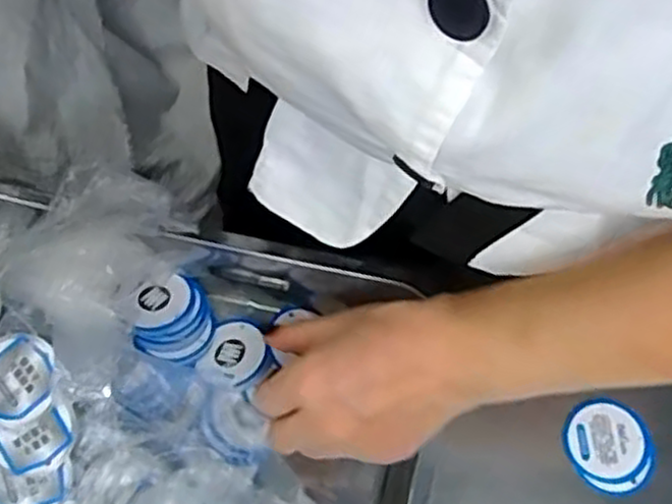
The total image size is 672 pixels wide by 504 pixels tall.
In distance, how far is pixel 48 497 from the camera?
388 mm

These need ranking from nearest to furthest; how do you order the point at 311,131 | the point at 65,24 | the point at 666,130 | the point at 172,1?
the point at 666,130, the point at 311,131, the point at 65,24, the point at 172,1

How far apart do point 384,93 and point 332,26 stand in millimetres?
23

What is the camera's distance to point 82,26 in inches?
32.99

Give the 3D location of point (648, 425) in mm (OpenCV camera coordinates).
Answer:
(188, 105, 461)

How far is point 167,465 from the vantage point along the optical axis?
402 mm

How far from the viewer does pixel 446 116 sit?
218 mm

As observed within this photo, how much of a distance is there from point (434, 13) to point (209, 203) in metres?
0.694

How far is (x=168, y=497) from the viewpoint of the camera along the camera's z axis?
390 millimetres

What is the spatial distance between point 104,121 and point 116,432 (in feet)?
1.682

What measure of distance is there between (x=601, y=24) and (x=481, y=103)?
0.127ft

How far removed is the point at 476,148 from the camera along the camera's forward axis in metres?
0.223

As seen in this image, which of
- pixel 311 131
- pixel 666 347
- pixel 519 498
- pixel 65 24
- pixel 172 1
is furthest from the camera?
pixel 172 1

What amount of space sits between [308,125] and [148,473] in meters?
0.201

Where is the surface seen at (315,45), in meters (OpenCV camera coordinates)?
(-0.006, -0.059, 0.224)

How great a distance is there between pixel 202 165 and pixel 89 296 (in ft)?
1.757

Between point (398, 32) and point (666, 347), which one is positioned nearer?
point (398, 32)

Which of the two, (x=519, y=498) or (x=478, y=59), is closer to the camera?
(x=478, y=59)

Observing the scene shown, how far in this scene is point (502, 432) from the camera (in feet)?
1.482

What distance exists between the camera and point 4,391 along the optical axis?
15.40 inches

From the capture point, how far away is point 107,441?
1.306 ft

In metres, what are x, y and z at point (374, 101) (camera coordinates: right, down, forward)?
(0.011, -0.044, 0.227)

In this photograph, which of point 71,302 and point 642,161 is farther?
point 71,302
